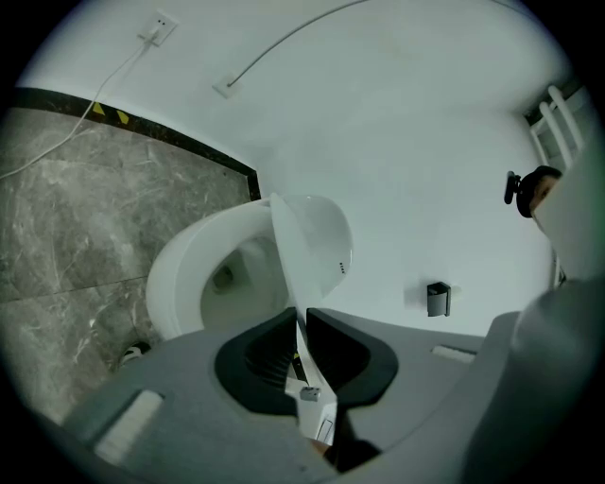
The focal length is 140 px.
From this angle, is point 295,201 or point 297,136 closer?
point 295,201

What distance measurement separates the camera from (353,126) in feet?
2.465

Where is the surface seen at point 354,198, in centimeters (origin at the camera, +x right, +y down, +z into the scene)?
(30.4, -24.4, 79.1)

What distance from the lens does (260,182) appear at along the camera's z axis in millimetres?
1011

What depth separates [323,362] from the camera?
3.20 inches

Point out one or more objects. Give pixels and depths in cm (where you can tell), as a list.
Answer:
- bowl (184, 279): 16.4 cm
- small dark fixture (436, 299)
- toilet lid (311, 240): 55.6 cm

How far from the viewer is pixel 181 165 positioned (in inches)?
21.20

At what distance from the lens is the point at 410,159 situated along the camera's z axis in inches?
25.97

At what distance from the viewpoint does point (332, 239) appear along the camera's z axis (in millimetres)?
551

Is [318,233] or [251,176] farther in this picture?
[251,176]

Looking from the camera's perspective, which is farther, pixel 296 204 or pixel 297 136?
pixel 297 136

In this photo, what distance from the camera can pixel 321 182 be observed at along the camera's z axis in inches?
33.80

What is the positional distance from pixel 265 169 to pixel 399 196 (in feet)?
3.033

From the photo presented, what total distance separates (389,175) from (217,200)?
39.78 inches

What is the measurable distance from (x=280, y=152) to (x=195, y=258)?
0.978m

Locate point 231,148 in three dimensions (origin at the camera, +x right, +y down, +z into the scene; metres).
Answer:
(-0.433, -0.554, 0.721)

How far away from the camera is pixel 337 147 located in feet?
2.626

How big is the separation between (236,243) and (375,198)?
0.774m
